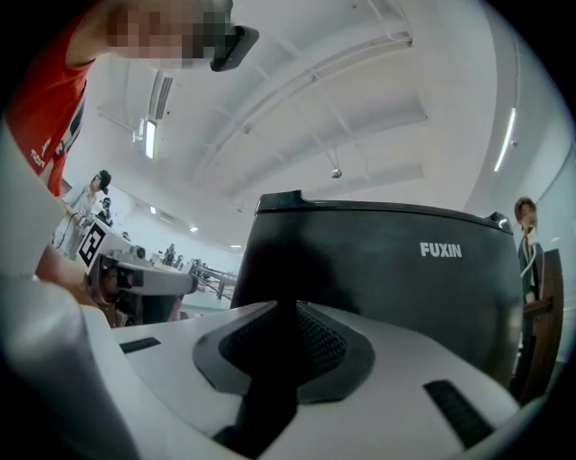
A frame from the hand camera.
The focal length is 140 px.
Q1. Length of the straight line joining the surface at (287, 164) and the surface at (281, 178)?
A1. 72.1 centimetres.

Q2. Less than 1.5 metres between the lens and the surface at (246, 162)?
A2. Nope.

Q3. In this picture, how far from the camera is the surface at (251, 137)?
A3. 247.0 centimetres.

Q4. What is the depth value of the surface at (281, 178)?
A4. 368.5 centimetres.

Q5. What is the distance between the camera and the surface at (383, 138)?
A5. 199.2 centimetres.

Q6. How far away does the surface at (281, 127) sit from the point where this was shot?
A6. 222.4 centimetres.

